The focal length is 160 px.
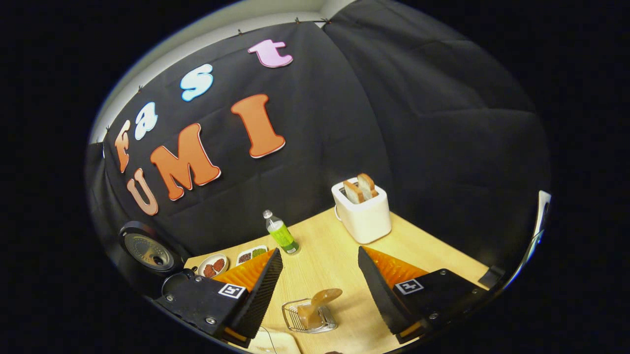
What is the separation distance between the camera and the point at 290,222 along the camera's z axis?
2.438 ft

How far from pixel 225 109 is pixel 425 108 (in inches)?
32.11

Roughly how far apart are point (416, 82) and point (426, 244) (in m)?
0.63

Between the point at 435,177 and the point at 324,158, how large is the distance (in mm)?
514

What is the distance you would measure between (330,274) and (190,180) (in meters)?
0.70

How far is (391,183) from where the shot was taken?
2.605ft

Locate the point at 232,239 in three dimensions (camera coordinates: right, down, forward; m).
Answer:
(-0.442, 0.350, 0.673)

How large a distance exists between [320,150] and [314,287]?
0.60 meters

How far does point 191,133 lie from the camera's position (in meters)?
0.49

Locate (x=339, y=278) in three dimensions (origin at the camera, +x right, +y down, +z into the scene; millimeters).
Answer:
(54, 286, 326)

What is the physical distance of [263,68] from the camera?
512mm

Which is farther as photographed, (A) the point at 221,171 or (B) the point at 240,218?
(B) the point at 240,218

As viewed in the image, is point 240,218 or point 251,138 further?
point 240,218

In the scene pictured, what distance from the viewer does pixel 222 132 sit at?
21.64 inches

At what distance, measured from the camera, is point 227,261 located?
496 millimetres

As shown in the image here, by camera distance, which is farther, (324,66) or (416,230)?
(324,66)

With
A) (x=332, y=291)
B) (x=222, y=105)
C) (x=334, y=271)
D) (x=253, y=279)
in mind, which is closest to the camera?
(x=253, y=279)

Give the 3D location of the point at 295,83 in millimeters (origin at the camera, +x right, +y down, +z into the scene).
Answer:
(-101, -490, 573)

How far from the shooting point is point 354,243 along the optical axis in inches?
17.39

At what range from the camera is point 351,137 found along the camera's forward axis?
686 mm

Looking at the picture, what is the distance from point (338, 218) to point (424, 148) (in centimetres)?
48.8

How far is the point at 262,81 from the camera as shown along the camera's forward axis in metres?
0.54

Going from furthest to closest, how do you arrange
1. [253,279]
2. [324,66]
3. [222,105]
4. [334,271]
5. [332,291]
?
[324,66], [222,105], [334,271], [332,291], [253,279]
